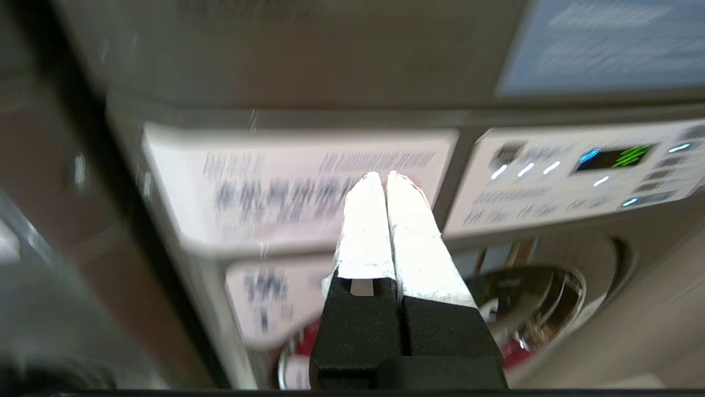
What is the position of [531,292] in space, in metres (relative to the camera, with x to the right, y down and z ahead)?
(0.269, 0.141, 0.535)

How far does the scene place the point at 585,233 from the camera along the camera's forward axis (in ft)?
1.213

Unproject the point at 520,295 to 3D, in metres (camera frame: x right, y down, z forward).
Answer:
(0.247, 0.142, 0.523)

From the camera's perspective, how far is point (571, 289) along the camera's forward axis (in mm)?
543

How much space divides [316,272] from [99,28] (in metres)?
0.217

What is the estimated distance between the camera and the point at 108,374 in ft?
1.278

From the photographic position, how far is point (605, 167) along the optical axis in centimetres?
28.5

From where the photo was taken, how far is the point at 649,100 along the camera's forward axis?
24.1 centimetres

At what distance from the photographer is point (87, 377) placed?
0.382 metres

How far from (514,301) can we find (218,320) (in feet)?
1.355

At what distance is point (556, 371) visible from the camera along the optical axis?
2.716ft

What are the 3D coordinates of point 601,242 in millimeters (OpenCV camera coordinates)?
(290, 50, 411)

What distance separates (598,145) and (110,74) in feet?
1.052

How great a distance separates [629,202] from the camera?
0.334m

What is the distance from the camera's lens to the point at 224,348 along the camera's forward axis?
0.385 meters
